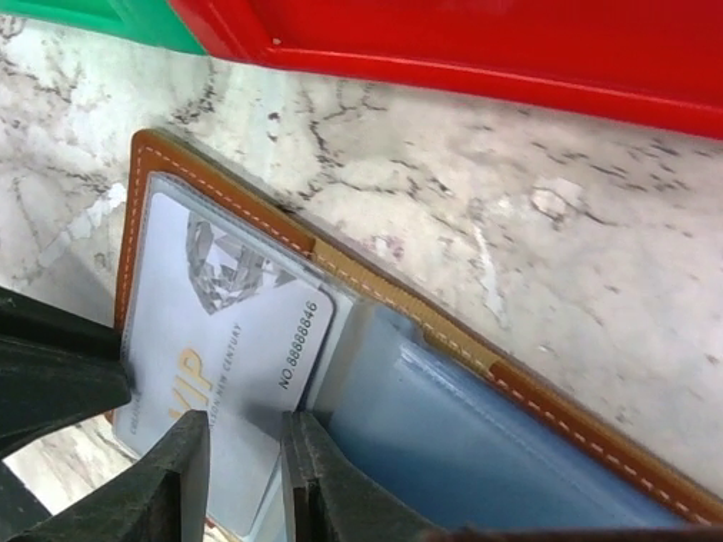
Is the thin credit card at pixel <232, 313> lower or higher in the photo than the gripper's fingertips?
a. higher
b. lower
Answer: a.
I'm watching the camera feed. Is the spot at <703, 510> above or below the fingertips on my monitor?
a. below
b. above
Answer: a.
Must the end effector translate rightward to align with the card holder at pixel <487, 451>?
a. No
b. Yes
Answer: b.
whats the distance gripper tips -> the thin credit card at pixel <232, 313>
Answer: 27 mm.
